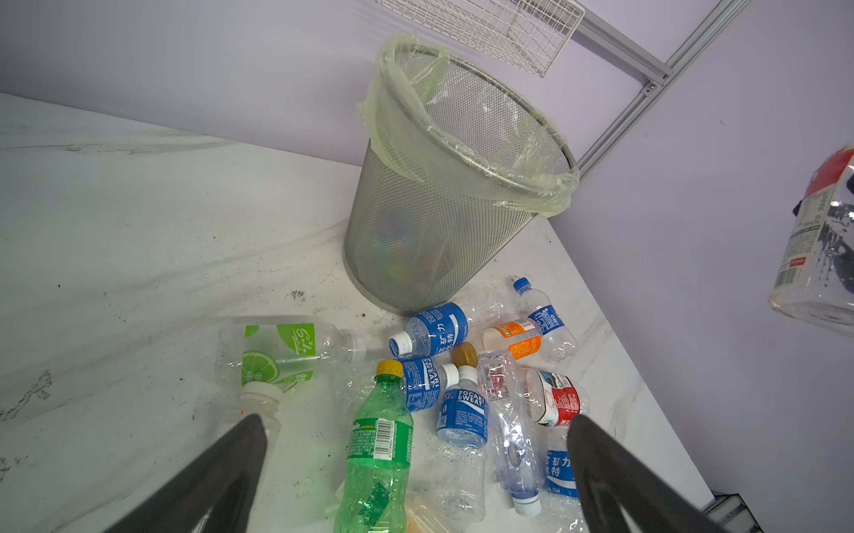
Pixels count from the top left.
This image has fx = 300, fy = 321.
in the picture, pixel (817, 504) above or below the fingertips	Below
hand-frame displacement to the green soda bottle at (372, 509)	Left by 3.8 cm; down by 20.0 cm; forward by 7.7 cm
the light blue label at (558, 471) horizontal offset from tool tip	Right by 18.8 cm
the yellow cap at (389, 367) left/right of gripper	Left
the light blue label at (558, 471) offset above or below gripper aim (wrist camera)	Down by 32.4 cm
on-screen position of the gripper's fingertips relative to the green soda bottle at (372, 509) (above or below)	Above
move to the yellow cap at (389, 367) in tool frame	Left by 3.0 cm; down by 16.0 cm; forward by 18.8 cm
